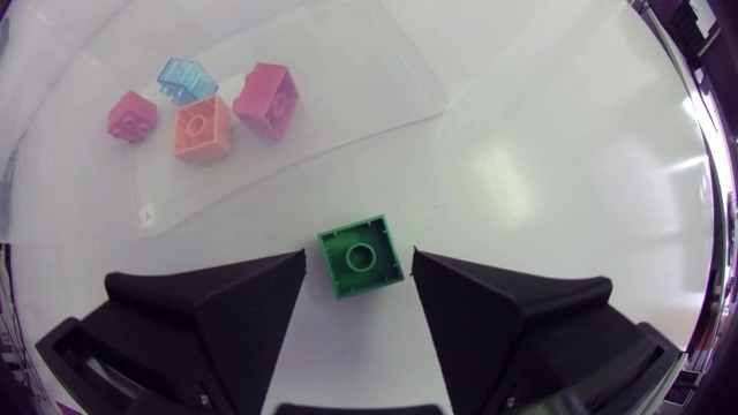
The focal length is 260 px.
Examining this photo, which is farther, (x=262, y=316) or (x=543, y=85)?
(x=543, y=85)

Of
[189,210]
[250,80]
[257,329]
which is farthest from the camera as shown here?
[189,210]

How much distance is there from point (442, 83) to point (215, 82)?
0.493 ft

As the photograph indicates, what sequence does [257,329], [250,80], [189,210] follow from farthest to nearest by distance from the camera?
[189,210]
[250,80]
[257,329]

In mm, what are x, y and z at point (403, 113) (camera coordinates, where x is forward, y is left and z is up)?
(149, -27, 44)

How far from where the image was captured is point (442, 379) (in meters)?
0.115

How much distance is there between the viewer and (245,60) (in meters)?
0.162

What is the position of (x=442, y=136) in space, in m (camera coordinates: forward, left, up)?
(0.146, -0.049, 0.030)

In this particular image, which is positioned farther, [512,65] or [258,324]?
[512,65]

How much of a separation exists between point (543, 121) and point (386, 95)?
0.378ft

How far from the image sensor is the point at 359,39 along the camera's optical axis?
16.3cm

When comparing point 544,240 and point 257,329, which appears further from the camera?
point 544,240

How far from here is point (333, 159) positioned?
0.144 m

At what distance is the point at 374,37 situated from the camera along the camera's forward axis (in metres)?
0.163

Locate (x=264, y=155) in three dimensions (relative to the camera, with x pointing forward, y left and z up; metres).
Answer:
(0.145, 0.055, 0.019)

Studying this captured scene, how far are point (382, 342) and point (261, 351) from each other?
79 mm

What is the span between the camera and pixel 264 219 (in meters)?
0.137

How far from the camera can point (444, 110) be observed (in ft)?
0.490

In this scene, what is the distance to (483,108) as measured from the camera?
0.150 metres

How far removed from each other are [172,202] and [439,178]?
0.550 feet

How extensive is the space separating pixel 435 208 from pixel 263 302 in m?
0.101

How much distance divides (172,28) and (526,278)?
0.322 m

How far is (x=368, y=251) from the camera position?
111 millimetres
